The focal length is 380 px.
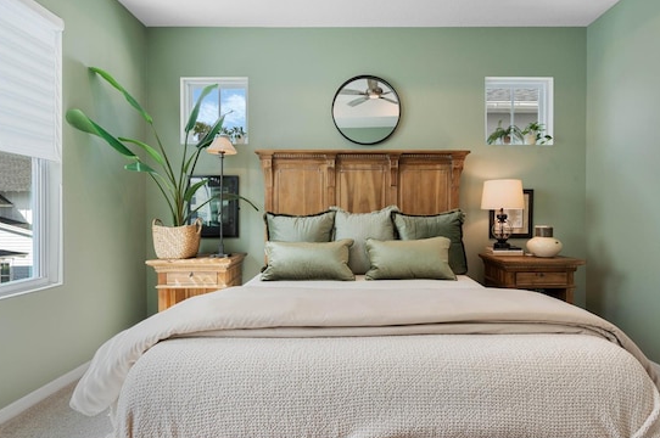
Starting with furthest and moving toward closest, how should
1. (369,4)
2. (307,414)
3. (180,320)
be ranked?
(369,4)
(180,320)
(307,414)

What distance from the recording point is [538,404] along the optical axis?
45.6 inches

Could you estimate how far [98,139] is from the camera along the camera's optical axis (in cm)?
295

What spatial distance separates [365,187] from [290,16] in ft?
5.29

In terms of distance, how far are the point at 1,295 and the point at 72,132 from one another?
1.12 m

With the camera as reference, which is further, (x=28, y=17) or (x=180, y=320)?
(x=28, y=17)

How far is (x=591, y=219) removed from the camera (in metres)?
3.30

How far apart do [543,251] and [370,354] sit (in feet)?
7.72

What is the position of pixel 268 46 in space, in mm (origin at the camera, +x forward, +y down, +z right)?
(3500, -1571, -552)

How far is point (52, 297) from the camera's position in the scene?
252 centimetres

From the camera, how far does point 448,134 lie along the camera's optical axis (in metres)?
3.42

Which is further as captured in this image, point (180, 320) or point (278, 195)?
point (278, 195)

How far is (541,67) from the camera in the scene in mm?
3363

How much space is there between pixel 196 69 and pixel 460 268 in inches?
115

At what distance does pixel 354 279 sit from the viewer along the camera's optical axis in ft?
8.43

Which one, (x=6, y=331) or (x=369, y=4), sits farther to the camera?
(x=369, y=4)

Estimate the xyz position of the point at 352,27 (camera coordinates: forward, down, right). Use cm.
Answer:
(344, -174, 21)

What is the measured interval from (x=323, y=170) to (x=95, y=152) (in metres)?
1.73

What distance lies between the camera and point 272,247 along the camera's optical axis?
2.65 metres

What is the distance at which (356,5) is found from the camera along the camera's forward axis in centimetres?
307

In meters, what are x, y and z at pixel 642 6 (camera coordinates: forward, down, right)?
(2.67, -1.57, 2.31)

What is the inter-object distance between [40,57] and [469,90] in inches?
126

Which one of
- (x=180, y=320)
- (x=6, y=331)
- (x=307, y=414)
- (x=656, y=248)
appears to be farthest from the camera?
(x=656, y=248)
